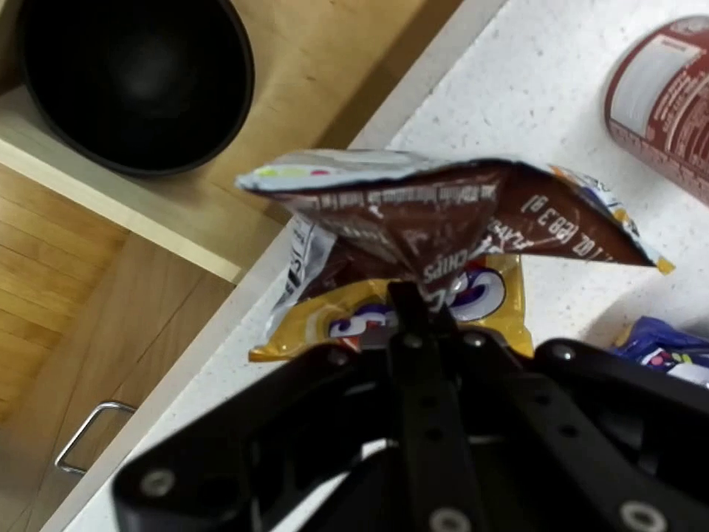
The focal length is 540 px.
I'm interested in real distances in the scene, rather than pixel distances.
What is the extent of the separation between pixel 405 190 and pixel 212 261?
0.217 metres

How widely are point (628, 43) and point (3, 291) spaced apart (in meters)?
1.333

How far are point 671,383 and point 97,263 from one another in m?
1.248

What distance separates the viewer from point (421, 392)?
10.3 centimetres

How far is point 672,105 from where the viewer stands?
7.76 inches

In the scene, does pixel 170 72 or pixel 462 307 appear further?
pixel 170 72

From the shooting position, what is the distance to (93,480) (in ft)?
1.085

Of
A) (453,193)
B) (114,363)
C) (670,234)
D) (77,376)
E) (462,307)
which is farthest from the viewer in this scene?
(77,376)

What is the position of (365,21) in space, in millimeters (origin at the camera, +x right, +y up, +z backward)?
(7, 159, -352)

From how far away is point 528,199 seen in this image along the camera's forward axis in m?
0.143

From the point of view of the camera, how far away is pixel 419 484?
7.7cm

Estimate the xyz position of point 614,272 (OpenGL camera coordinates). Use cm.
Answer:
(13.3, -0.3, -28.9)

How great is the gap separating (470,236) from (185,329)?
38.2 cm

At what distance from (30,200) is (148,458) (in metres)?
1.183

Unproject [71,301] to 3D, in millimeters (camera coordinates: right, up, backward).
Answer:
(-665, -82, -1226)

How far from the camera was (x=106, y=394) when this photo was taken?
0.598 m

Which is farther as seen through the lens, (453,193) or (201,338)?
(201,338)

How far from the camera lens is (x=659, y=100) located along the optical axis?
204mm

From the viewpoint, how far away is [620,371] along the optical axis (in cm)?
11.8

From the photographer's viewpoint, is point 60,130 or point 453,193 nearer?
point 453,193

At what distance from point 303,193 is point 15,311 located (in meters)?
1.342

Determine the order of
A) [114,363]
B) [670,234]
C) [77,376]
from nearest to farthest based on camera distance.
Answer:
[670,234] < [114,363] < [77,376]

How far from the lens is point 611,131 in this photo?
0.774 feet
